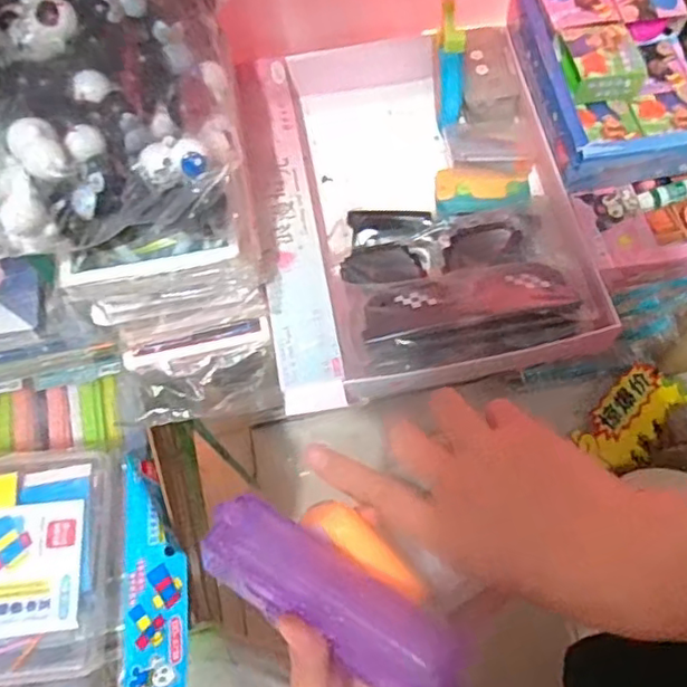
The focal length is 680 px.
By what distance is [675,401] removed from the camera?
2.892ft

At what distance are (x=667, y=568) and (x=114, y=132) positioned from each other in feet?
1.064

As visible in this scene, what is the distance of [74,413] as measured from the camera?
54.5cm

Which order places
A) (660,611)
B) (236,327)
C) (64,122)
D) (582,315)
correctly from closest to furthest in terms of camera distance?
1. (660,611)
2. (64,122)
3. (582,315)
4. (236,327)

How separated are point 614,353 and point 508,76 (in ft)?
1.580

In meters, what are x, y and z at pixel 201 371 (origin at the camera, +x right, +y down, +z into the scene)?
(-0.094, 0.018, 0.467)

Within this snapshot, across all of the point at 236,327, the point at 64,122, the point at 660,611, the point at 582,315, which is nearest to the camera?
the point at 660,611

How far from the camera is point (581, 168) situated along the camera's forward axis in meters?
0.431

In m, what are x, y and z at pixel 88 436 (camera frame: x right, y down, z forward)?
(-0.188, 0.069, 0.523)

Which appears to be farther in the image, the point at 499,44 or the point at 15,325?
the point at 499,44

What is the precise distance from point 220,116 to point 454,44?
0.212 m

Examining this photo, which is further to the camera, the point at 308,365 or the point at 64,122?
the point at 308,365

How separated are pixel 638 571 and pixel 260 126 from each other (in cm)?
39.3

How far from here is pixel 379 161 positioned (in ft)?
1.766

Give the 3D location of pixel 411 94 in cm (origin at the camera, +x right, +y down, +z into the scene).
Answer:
(5.9, -20.9, 55.9)

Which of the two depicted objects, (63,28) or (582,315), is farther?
(582,315)

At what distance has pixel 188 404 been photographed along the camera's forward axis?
462 millimetres

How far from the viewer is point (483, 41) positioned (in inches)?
20.45

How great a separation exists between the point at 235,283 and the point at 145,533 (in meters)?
0.197

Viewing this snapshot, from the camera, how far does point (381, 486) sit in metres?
0.320

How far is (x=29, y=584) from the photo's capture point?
17.69 inches

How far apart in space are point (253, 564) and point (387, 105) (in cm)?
40.4

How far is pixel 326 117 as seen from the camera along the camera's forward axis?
1.827ft
